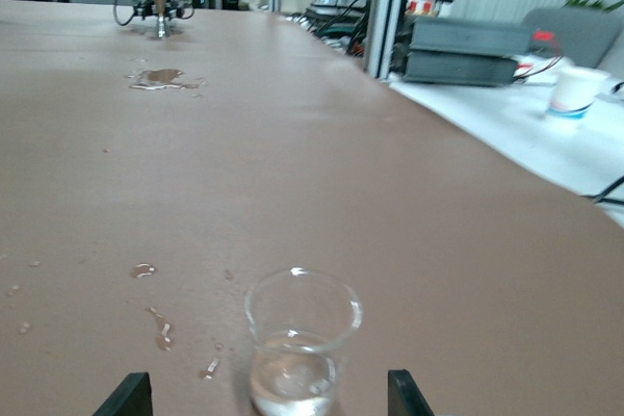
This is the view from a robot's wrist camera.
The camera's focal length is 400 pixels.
How far forward of the tool tip is the cup near <303, 313>, along the tool axis (cm)? Roughly is fine. Answer: 9 centimetres.
Does the cup near <303, 313> lie on the left-hand or right-hand side of the gripper? Answer: Right.
